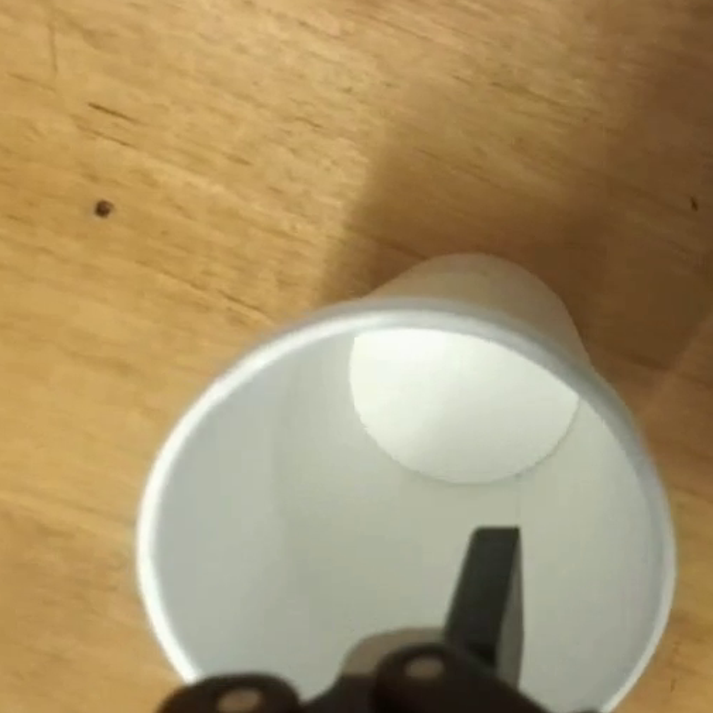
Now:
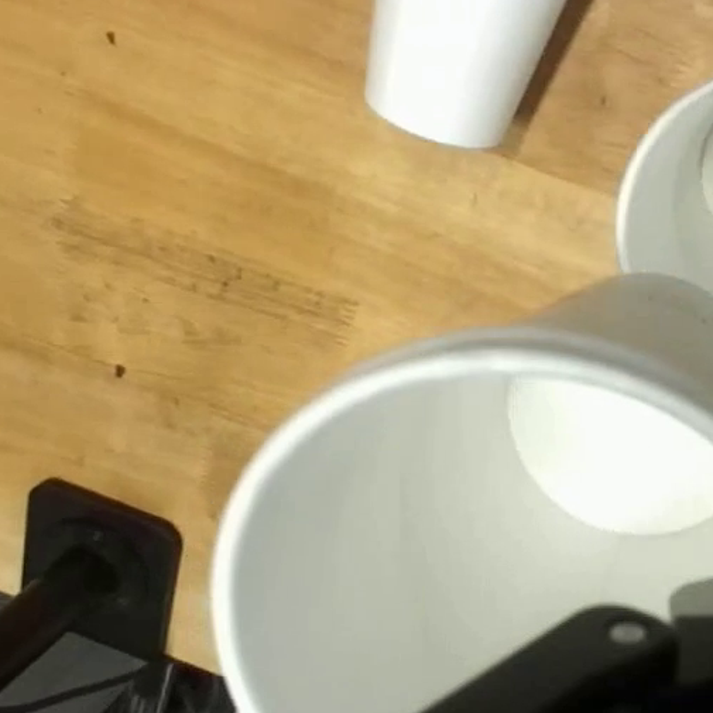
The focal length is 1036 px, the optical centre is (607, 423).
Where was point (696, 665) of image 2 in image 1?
on the gripper
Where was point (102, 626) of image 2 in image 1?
out of view
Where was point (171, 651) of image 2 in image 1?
out of view
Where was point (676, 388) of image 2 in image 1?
moved
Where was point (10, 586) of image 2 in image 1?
out of view
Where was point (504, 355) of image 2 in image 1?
moved
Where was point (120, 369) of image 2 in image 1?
out of view
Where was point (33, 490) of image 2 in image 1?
out of view
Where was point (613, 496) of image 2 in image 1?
out of view
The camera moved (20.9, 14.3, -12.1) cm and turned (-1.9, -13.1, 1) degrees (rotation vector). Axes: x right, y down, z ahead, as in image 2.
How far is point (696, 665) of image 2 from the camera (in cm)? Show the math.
Same point in image 1: it moves with the camera, so can't triangulate
Estimated depth ≈ 12.4 cm
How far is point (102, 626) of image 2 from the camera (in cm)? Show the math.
Same point in image 1: out of view, so can't triangulate
Estimated depth ≈ 52.1 cm
